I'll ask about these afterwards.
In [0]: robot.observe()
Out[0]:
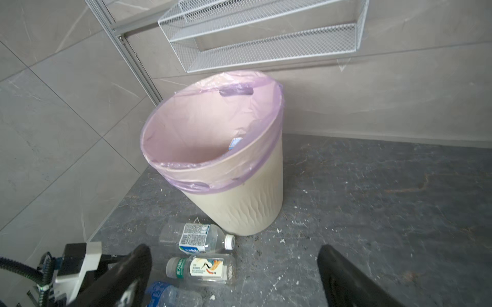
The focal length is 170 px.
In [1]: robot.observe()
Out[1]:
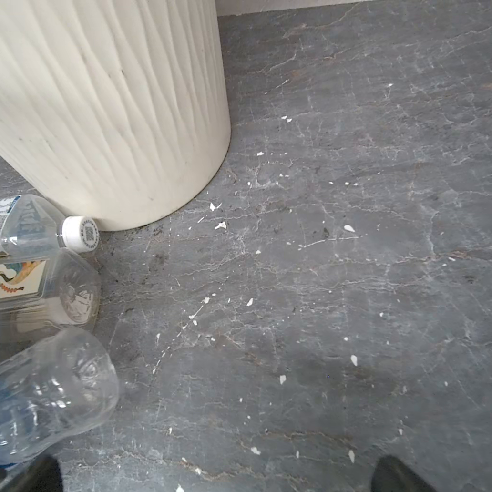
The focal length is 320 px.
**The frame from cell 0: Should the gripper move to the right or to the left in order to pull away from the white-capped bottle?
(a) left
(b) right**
(b)

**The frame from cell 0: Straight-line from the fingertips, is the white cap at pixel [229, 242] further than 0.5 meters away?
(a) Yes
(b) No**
(b)

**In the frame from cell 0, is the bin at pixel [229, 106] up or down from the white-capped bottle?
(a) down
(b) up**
(b)

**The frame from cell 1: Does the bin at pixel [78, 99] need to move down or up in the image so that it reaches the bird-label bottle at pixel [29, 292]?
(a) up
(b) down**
(b)

